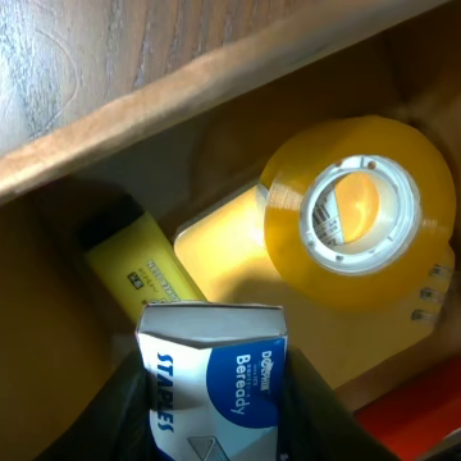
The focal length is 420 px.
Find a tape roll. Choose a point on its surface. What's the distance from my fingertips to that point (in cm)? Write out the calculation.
Where the fingertips would meet: at (207, 381), depth: about 9.5 cm
Tape roll: at (359, 218), depth: about 13.5 cm
Ahead = object depth - fingertip depth = 13.5 - 9.5 = 4.0 cm
Right of the fingertips: about 4.9 cm
Down from the fingertips: about -3.8 cm
Total distance = sqrt(ahead^2 + right^2 + down^2) = sqrt(4.0^2 + 4.9^2 + (-3.8)^2) = 7.4 cm
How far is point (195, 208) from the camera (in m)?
0.147
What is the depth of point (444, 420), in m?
0.155
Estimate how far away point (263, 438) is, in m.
0.084
